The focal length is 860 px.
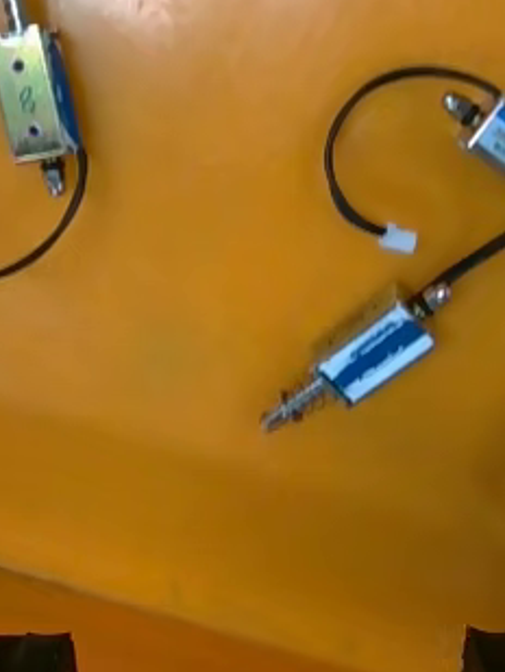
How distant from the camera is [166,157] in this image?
0.213 metres

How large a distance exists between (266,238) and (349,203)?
0.023 meters

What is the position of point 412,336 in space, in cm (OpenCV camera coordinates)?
(3.9, 0.0, 20.9)

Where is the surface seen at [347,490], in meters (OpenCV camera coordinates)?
(0.026, 0.042, 0.242)

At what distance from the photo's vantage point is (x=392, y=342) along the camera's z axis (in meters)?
0.210

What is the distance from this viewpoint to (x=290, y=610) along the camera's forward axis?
258mm

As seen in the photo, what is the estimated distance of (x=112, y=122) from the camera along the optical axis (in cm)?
21.1

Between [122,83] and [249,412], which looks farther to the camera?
[249,412]

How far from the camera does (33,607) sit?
10.10 inches

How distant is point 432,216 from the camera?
0.212 meters

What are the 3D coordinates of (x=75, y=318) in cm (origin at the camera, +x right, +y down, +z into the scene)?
(-4.7, -0.5, 23.1)

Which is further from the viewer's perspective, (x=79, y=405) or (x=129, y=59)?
(x=79, y=405)

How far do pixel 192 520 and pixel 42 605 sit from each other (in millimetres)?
51

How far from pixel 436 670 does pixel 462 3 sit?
18.9 centimetres

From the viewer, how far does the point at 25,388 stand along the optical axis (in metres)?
0.240

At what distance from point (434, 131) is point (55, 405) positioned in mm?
126

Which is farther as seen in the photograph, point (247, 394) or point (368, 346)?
point (247, 394)

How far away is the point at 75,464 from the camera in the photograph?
24.7 centimetres

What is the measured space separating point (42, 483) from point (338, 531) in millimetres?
85

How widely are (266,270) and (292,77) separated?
0.050 m

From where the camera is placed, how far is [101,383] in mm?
238
